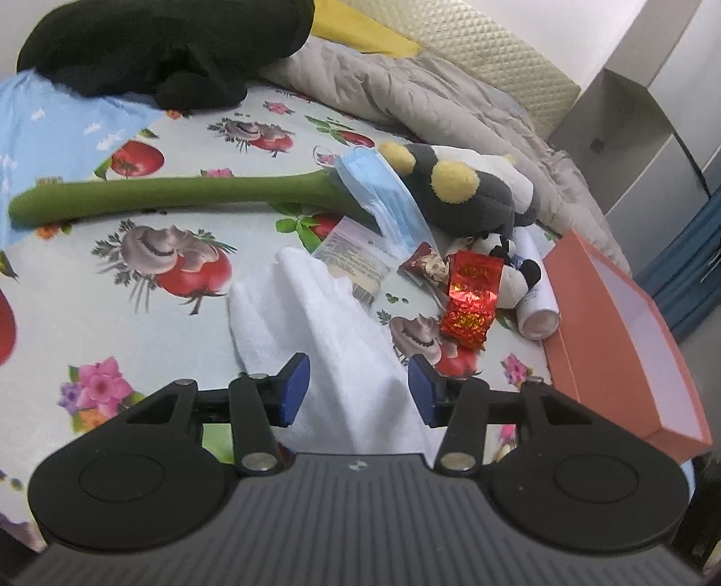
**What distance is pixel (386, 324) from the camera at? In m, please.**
0.309 metres

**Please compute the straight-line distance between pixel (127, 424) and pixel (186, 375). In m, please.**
0.147 metres

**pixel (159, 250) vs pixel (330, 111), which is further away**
pixel (330, 111)

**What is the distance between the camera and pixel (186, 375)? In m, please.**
0.194 metres

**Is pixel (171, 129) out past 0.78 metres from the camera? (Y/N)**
N

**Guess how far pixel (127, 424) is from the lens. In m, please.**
0.062 metres

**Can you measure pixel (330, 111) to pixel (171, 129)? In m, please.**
0.339 metres

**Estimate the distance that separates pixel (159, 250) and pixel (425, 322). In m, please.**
0.259 metres

